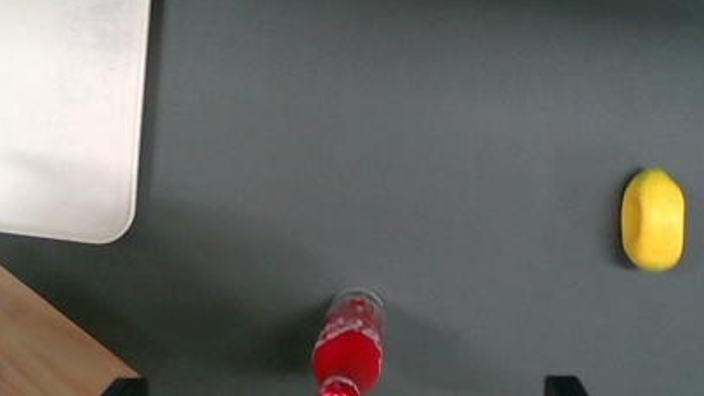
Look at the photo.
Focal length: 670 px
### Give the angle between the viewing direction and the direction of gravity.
10 deg.

